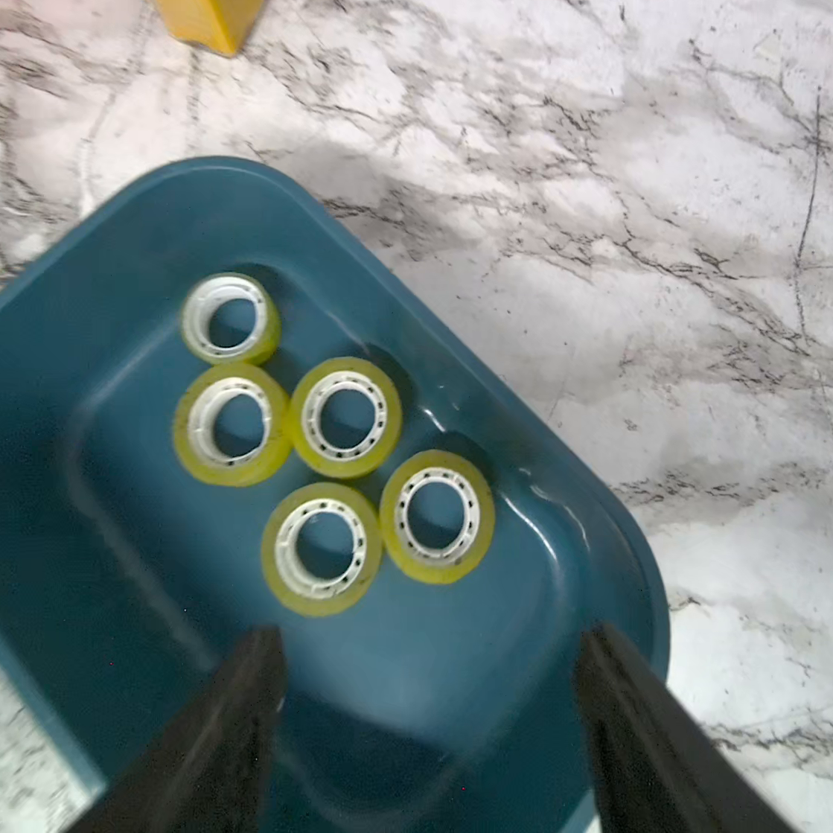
If we only count the gripper's forward direction, how far is the tape roll located at column 431, row 564 from the fingertips?
A: 0.087 metres
B: 0.176 metres
-> A: 0.087 metres
By how much, and which way, is the tape roll located at column 431, row 564 off to the side of the gripper in m?
-> Left by 0.002 metres.
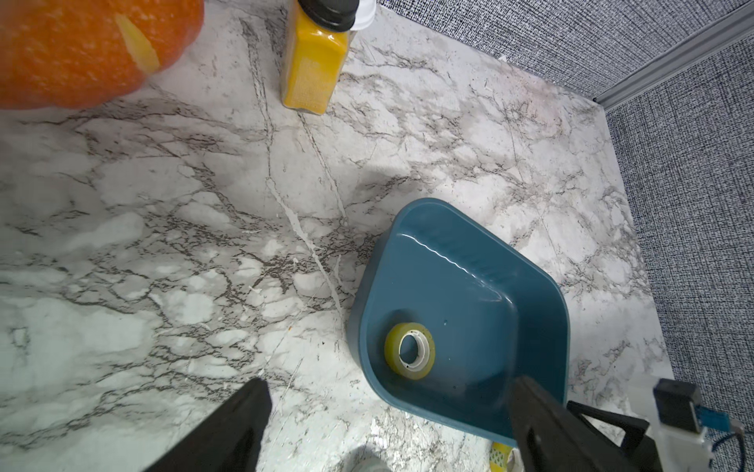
If we only count the gripper's forward direction, how far is the yellow bottle located at column 320, row 20 from the fingertips?
A: 0.031 metres
B: 0.092 metres
C: 0.054 metres
D: 0.158 metres
-> D: 0.158 metres
By how much, and which way, is the yellow bottle located at column 320, row 20 off to the side of the gripper?
A: right by 0.043 metres
B: left by 0.043 metres
-> B: left by 0.043 metres
